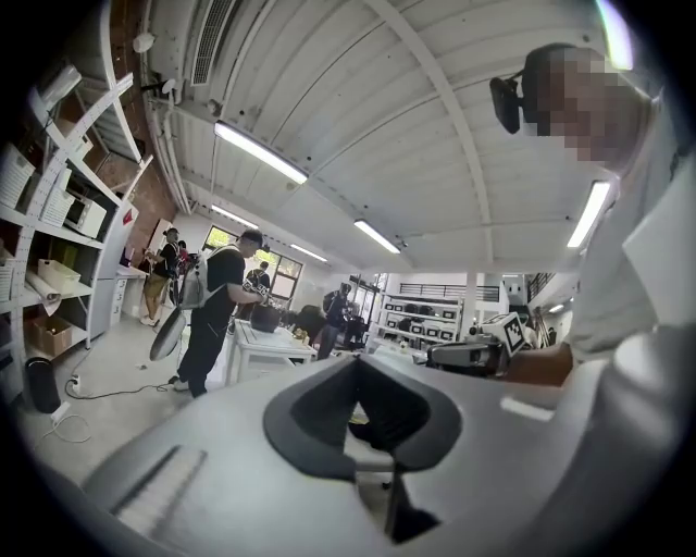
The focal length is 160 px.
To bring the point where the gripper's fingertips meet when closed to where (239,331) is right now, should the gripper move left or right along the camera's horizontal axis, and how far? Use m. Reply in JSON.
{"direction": "left", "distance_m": 0.940}

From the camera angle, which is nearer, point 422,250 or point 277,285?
point 422,250

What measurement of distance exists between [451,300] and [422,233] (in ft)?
5.188

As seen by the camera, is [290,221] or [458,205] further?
[290,221]

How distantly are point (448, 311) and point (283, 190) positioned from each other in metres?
4.043

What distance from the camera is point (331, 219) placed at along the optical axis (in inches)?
130.52

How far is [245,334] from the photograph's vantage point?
113.5 cm

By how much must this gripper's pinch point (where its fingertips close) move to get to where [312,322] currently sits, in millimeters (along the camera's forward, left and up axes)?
(2245, 610, -672)

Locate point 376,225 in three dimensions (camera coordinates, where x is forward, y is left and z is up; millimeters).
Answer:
(3176, -481, 976)

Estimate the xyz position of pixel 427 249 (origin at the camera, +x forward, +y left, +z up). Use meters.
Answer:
(3.548, -1.730, 0.569)

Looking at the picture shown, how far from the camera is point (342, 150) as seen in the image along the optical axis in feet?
5.524

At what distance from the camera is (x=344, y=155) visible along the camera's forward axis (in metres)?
1.753

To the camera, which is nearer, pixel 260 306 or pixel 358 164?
pixel 260 306

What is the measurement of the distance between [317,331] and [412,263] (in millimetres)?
3214

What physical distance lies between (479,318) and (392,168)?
8182mm

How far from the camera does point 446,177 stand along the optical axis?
167.3cm

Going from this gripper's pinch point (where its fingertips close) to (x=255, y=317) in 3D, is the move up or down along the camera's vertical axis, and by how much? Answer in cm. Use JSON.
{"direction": "down", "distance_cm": 35.4}

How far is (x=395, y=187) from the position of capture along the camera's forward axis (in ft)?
6.881

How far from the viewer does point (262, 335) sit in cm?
126.7

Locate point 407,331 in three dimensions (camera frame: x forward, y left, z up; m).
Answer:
(3.609, -1.277, -1.338)

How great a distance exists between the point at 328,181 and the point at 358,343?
3607 millimetres

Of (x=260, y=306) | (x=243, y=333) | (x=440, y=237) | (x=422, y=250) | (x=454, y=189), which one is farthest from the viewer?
(x=422, y=250)

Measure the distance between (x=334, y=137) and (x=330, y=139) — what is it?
6.5cm

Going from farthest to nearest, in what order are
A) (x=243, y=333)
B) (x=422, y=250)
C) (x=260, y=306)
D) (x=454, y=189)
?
(x=422, y=250) > (x=454, y=189) > (x=260, y=306) > (x=243, y=333)

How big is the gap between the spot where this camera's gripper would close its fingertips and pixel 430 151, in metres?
2.074

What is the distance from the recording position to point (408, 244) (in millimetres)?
3537

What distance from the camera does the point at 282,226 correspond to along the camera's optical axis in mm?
3793
